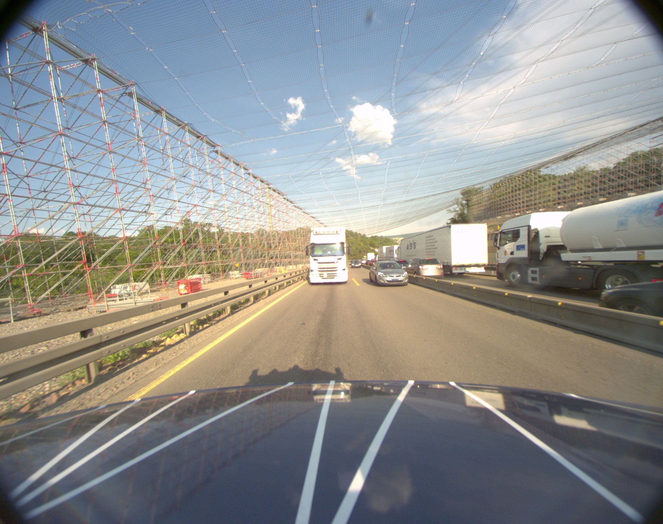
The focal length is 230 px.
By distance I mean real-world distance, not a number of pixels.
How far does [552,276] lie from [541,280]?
49cm

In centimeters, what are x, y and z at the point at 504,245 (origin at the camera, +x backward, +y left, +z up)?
(-1175, -868, 97)

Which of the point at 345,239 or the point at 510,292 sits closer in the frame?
the point at 510,292

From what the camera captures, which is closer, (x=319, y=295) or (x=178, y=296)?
(x=319, y=295)

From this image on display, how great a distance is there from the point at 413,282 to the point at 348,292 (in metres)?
4.84

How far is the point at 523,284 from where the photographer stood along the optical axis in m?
10.4

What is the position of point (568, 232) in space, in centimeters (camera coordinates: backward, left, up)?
(-853, -864, 118)

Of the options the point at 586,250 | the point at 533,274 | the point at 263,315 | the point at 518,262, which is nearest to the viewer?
the point at 263,315

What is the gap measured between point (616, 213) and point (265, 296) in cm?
1298

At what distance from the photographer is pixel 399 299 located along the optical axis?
30.2 ft

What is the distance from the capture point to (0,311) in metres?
11.6

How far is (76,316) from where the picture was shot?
36.2 feet

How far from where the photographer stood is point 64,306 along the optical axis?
1534cm

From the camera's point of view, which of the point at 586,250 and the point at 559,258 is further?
the point at 559,258

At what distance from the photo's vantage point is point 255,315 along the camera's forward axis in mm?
7526

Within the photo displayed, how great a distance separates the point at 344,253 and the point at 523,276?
10269 millimetres

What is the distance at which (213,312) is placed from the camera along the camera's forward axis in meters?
5.79

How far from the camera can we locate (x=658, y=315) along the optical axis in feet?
12.5

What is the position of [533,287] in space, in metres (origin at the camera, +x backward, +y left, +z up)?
(-10.09, -8.72, -0.97)

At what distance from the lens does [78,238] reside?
45.8ft

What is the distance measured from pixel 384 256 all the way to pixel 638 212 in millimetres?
38951

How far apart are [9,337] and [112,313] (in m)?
2.68

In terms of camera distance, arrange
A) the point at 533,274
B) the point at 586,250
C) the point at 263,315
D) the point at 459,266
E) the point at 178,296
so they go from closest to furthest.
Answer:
the point at 263,315 < the point at 586,250 < the point at 533,274 < the point at 178,296 < the point at 459,266
